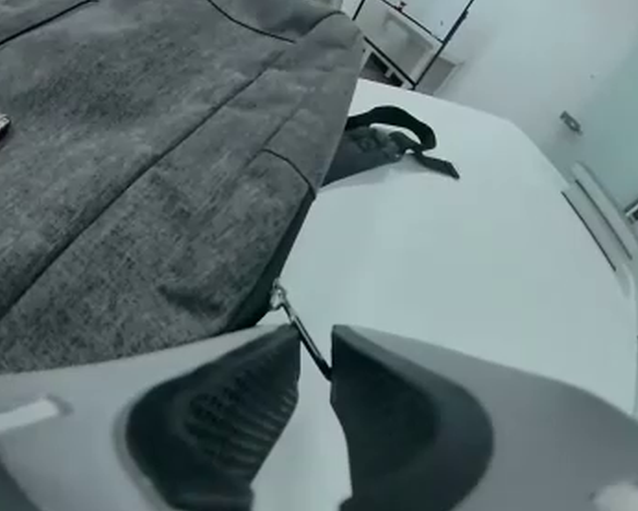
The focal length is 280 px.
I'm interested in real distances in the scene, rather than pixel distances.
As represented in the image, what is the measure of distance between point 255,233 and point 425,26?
2.76 meters

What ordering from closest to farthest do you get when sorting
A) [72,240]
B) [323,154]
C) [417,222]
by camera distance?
[72,240], [323,154], [417,222]

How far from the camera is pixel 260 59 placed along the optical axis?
0.563 feet

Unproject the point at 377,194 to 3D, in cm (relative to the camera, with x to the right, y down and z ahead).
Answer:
(5.5, -5.6, 25.5)

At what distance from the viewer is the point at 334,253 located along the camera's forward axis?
0.676 ft

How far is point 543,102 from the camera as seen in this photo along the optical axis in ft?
5.78

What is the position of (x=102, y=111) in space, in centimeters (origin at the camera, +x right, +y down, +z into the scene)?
(-12.8, -7.7, 12.2)

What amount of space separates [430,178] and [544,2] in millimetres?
2919

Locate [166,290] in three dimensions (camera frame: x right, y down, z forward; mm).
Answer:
(-50, 13, 88)

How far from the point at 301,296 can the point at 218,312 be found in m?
0.09

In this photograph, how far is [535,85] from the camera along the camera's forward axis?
5.761 ft

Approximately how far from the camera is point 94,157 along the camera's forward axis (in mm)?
109

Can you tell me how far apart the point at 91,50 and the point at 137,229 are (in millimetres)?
163

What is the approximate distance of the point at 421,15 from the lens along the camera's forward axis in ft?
5.87

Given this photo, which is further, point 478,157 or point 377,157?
point 478,157

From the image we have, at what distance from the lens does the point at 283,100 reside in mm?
150

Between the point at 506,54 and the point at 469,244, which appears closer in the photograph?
the point at 469,244

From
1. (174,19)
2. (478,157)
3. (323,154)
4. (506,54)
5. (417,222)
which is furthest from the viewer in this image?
(506,54)

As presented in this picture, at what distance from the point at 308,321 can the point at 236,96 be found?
149mm

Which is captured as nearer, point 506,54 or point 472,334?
point 472,334

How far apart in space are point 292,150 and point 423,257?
0.16 metres

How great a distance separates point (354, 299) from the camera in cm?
19.2

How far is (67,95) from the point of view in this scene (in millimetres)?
116
